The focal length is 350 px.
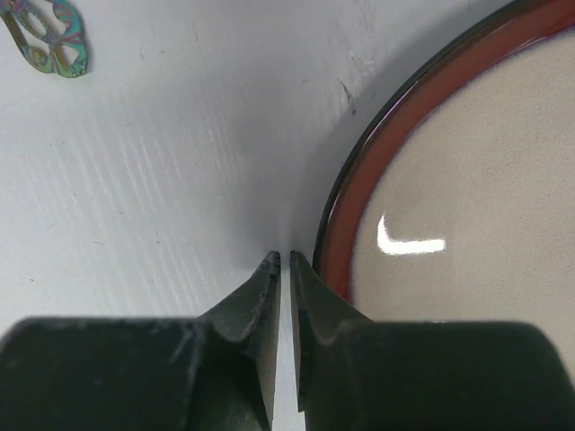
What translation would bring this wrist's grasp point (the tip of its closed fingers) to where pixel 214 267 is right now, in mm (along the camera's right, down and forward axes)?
(-31, 4, 5)

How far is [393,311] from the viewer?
0.156 m

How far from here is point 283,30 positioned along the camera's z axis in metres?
0.119

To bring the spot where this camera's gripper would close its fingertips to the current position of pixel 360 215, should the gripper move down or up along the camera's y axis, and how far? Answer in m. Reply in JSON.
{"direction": "up", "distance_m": 0.019}

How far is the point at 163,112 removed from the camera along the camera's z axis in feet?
0.426

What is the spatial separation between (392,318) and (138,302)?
4.62 inches

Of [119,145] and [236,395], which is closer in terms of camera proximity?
[236,395]

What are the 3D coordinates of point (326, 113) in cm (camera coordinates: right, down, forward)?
(1.4, -3.8, 12.8)

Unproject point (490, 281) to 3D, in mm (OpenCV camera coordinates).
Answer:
(85, 27, 147)

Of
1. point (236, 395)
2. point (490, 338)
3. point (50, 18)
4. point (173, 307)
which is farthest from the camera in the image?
point (173, 307)

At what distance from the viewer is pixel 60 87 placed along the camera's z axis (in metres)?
0.127

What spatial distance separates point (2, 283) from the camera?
0.161 meters

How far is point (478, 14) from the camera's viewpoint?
4.53 inches

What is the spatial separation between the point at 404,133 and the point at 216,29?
0.075 metres

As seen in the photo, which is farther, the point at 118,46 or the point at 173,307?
the point at 173,307

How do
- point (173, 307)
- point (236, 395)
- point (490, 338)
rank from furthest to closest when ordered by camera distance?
point (173, 307) > point (236, 395) > point (490, 338)

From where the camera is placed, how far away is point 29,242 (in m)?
0.152

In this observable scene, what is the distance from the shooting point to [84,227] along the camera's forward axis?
149 millimetres

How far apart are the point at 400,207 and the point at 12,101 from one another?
152mm

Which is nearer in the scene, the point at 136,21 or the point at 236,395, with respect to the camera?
the point at 236,395

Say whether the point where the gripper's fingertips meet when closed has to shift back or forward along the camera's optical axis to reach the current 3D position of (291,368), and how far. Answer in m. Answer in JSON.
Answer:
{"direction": "forward", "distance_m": 0.023}

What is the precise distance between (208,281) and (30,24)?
11.5 cm

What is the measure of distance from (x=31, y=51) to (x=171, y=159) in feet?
0.193

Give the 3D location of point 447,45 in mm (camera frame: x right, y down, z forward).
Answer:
(54, -59, 118)

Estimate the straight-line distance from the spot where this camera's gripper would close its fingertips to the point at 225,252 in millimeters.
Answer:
26

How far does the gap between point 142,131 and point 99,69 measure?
0.083 feet

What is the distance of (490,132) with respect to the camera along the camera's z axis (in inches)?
4.81
